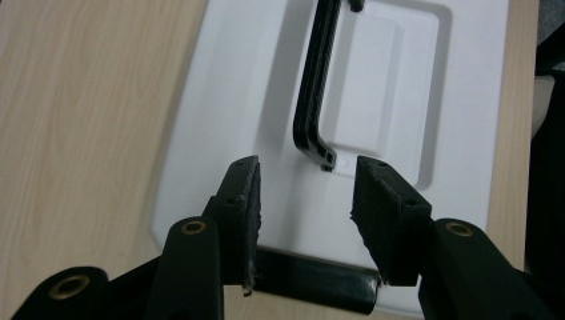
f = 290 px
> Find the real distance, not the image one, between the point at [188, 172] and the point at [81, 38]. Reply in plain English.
Approximately 28.7 centimetres.
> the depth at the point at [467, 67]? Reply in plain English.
About 16.3 centimetres.
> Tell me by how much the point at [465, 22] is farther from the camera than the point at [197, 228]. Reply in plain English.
Something like 9.8 centimetres.
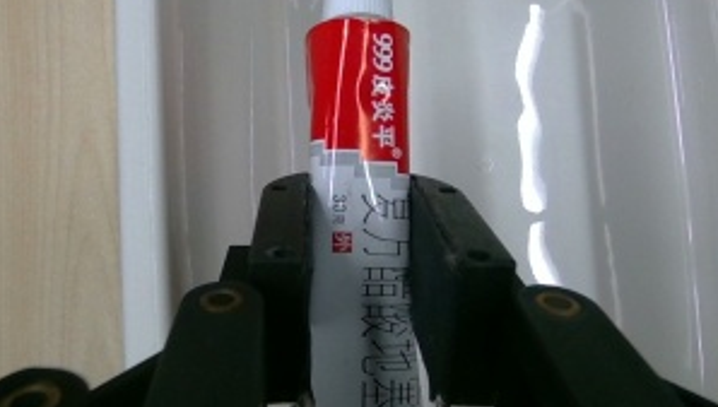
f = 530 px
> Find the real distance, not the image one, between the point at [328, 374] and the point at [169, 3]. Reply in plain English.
Approximately 18.1 centimetres.
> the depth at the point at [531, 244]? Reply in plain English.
About 21.2 centimetres.
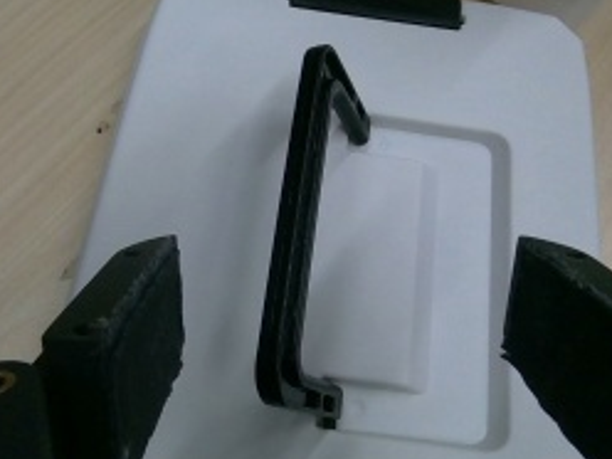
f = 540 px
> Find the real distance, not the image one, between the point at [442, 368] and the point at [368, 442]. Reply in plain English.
Approximately 3.4 centimetres.
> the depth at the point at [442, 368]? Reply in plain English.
About 17.2 centimetres.
